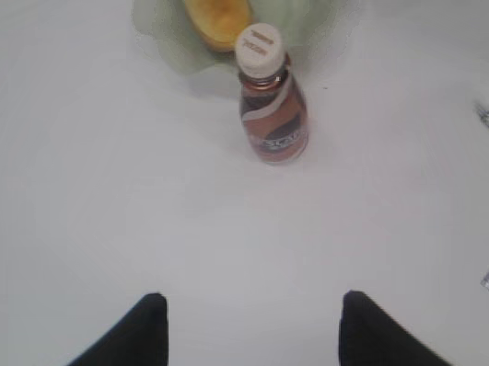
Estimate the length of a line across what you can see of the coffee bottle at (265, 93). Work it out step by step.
Real span ~ 4.6 cm
Opposite edges: (240, 102), (297, 83)
Span in the image = sqrt((297 - 240)**2 + (102 - 83)**2) = 60 px
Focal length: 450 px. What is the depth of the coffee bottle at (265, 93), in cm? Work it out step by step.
Depth = focal length * real span / span in the image = 450 * 4.6 / 60 = 34.5 cm
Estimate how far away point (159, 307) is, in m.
0.109
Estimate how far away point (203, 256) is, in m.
0.437
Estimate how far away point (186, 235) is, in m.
0.445
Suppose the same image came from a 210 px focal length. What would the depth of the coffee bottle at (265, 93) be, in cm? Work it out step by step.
Depth = focal length * real span / span in the image = 210 * 4.6 / 60 = 16.1 cm
